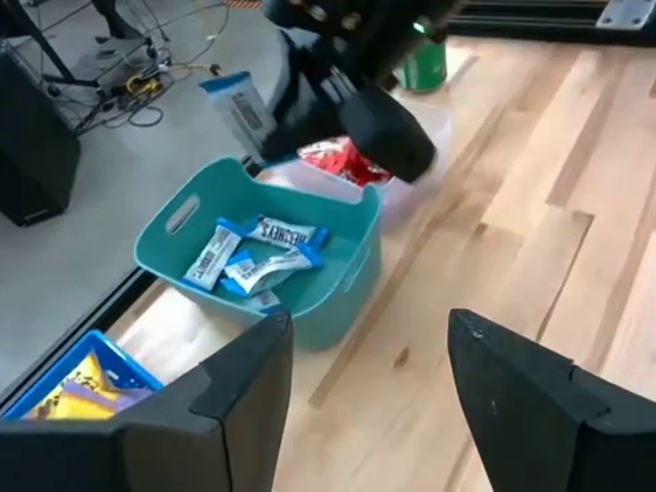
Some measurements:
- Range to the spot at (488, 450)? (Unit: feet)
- 0.3 ft
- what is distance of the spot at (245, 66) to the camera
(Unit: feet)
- 9.2 ft
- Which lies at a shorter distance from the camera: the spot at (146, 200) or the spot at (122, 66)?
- the spot at (146, 200)
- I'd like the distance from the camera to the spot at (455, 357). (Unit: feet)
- 0.3 ft
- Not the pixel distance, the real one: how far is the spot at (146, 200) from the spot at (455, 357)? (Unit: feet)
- 7.2 ft
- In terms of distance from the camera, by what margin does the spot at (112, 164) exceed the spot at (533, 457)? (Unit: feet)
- 7.6 ft
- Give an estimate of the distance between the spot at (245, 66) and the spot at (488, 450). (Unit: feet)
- 9.9 ft
